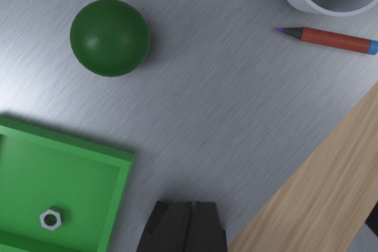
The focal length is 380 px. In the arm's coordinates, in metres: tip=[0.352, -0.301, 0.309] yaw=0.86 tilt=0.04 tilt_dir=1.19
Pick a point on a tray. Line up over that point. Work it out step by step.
Tray: pixel (35, 184)
Going straight down, the gripper lands at: (203, 99)
Gap right in the image ≈ -0.166 m
Gap up in the image ≈ -0.081 m
Image right, in the arm's axes = (cos(yaw), sin(yaw)) = (cos(0.86), sin(0.86)) = (0.652, 0.758)
Image up, in the arm's axes = (-sin(yaw), cos(yaw)) = (-0.758, 0.652)
Move = gap right × image right + gap up × image up = -0.166 × (0.652, 0.758) + (-0.081) × (-0.758, 0.652) = (-0.047, -0.179) m
Goal = tip + move = (0.352, -0.301) + (-0.047, -0.179) = (0.305, -0.480) m
Length of the move = √((-0.047)² + (-0.179)²) = 0.185 m
Lined up before moving (within 0.02 m)? 0.185 ≥ 0.02, so no
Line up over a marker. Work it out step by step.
Marker: pixel (333, 39)
Going straight down, the gripper lands at: (203, 99)
Gap right in the image ≈ 0.123 m
Gap up in the image ≈ 0.055 m
Image right, in the arm's axes = (cos(yaw), sin(yaw)) = (cos(0.86), sin(0.86)) = (0.652, 0.758)
Image up, in the arm's axes = (-sin(yaw), cos(yaw)) = (-0.758, 0.652)
Move = gap right × image right + gap up × image up = 0.123 × (0.652, 0.758) + 0.055 × (-0.758, 0.652) = (0.039, 0.129) m
Goal = tip + move = (0.352, -0.301) + (0.039, 0.129) = (0.391, -0.172) m
Length of the move = √(0.039² + 0.129²) = 0.135 m
Lined up before moving (within 0.02 m)? 0.135 ≥ 0.02, so no
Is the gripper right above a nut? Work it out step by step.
Nut: pixel (48, 222)
Going straight down, the gripper lands at: (203, 99)
Gap right in the image ≈ -0.154 m
Gap up in the image ≈ -0.118 m
Image right, in the arm's axes = (cos(yaw), sin(yaw)) = (cos(0.86), sin(0.86)) = (0.652, 0.758)
Image up, in the arm's axes = (-sin(yaw), cos(yaw)) = (-0.758, 0.652)
Move = gap right × image right + gap up × image up = -0.154 × (0.652, 0.758) + (-0.118) × (-0.758, 0.652) = (-0.011, -0.194) m
Goal = tip + move = (0.352, -0.301) + (-0.011, -0.194) = (0.341, -0.495) m
Length of the move = √((-0.011)² + (-0.194)²) = 0.194 m
Lined up (within 0.02 m)? 0.194 ≥ 0.02, so no
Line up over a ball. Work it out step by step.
Ball: pixel (109, 38)
Going straight down, the gripper lands at: (203, 99)
Gap right in the image ≈ -0.070 m
Gap up in the image ≈ 0.058 m
Image right, in the arm's axes = (cos(yaw), sin(yaw)) = (cos(0.86), sin(0.86)) = (0.652, 0.758)
Image up, in the arm's axes = (-sin(yaw), cos(yaw)) = (-0.758, 0.652)
Move = gap right × image right + gap up × image up = -0.070 × (0.652, 0.758) + 0.058 × (-0.758, 0.652) = (-0.090, -0.015) m
Goal = tip + move = (0.352, -0.301) + (-0.090, -0.015) = (0.262, -0.316) m
Length of the move = √((-0.090)² + (-0.015)²) = 0.091 m
Lined up before moving (within 0.02 m)? 0.091 ≥ 0.02, so no
